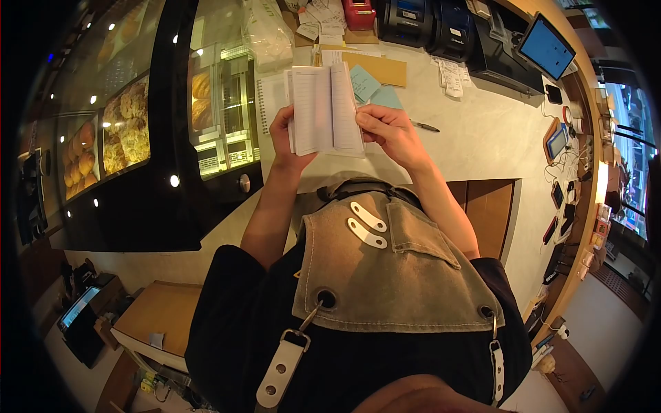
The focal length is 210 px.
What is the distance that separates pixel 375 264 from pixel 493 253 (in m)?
0.864

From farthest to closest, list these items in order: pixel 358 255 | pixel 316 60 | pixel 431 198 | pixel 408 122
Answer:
pixel 316 60 > pixel 431 198 > pixel 408 122 > pixel 358 255

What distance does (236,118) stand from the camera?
1.811ft

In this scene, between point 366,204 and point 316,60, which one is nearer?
point 366,204

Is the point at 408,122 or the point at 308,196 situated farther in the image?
the point at 308,196

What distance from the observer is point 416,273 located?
22.8cm

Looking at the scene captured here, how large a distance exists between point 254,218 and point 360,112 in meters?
0.267

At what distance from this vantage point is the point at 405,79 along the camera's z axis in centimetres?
44.5

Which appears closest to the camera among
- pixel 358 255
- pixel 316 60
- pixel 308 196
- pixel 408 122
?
pixel 358 255

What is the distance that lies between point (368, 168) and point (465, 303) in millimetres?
387

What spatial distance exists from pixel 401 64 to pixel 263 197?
45.7cm

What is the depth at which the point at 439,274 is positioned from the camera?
22.8 centimetres

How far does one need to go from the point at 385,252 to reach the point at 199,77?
0.679 m

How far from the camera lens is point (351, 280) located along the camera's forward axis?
21.3 centimetres

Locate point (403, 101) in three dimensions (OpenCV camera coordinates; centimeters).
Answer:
(16.2, -26.8, 46.4)

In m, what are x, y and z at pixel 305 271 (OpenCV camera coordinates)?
(-0.032, 0.059, 0.192)

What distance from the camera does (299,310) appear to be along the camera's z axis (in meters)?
0.166

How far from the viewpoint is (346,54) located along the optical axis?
0.398 meters

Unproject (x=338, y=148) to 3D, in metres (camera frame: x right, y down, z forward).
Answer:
(-0.002, -0.104, 0.361)

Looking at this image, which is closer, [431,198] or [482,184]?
[431,198]

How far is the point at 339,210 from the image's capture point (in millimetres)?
271

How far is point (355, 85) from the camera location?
16.36 inches

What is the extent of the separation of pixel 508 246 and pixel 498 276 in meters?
0.569
